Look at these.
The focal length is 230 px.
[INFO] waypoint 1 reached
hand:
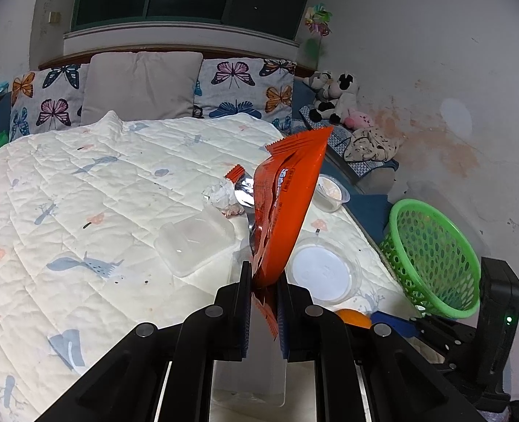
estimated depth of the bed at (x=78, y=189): 25.4 cm
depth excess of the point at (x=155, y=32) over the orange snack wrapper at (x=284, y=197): 108.0 cm
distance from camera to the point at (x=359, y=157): 98.2 cm
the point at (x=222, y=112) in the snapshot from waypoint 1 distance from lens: 103.4 cm
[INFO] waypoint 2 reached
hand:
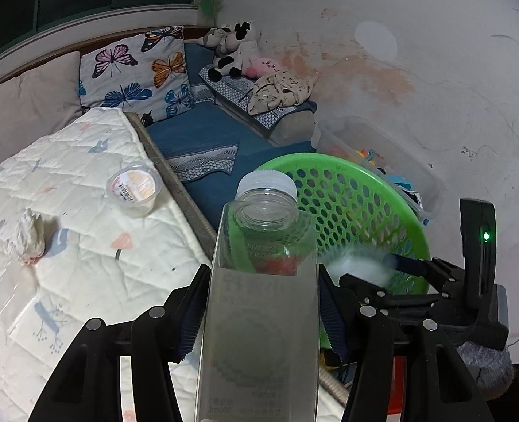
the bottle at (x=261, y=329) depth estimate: 8.4 cm
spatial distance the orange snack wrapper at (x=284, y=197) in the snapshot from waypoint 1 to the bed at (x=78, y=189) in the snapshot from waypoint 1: 32.1 cm
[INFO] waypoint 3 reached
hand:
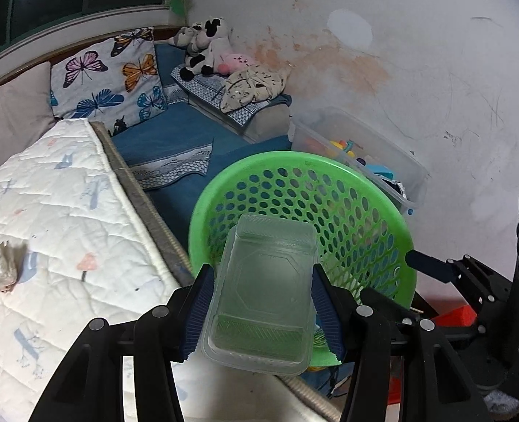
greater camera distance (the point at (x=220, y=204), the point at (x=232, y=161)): The point at (x=232, y=161)
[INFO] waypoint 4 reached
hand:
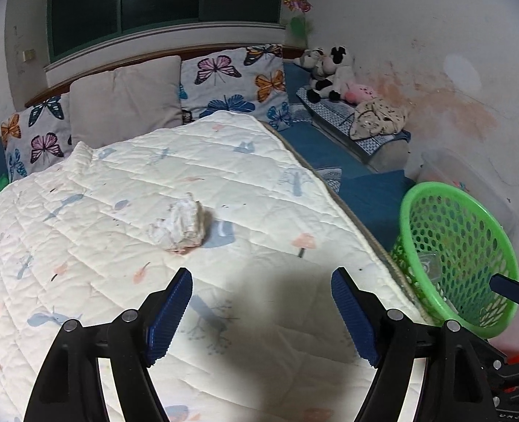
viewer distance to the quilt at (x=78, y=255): 21.1 cm
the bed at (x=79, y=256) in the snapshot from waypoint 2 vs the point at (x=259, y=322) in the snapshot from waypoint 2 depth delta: 10.0 cm
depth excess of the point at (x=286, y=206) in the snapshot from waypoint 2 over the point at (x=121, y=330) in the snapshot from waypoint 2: 5.6 cm
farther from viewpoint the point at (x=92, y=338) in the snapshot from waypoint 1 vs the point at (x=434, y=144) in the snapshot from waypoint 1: The point at (x=434, y=144) in the snapshot from waypoint 1
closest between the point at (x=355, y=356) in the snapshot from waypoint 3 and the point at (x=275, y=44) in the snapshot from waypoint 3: The point at (x=355, y=356) in the snapshot from waypoint 3
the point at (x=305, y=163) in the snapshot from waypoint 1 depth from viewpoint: 9.9 cm
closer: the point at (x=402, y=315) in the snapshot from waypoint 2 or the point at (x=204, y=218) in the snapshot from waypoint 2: The point at (x=402, y=315) in the snapshot from waypoint 2
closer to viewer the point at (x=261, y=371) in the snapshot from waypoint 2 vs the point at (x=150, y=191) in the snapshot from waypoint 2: The point at (x=261, y=371) in the snapshot from waypoint 2
